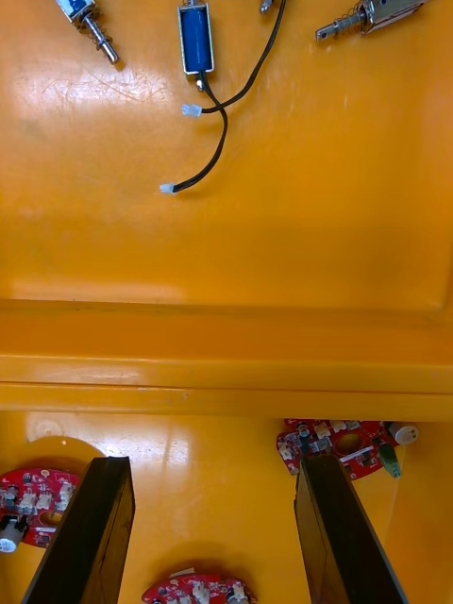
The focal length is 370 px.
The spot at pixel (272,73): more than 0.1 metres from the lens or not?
yes
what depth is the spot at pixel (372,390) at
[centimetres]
17.7 centimetres, roughly.
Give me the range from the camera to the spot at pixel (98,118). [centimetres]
I'd estimate 20.1 centimetres.
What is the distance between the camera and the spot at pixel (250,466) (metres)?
0.264 metres or so.
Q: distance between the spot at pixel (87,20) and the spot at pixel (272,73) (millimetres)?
Close to 96 millimetres.
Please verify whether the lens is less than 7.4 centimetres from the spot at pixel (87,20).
no
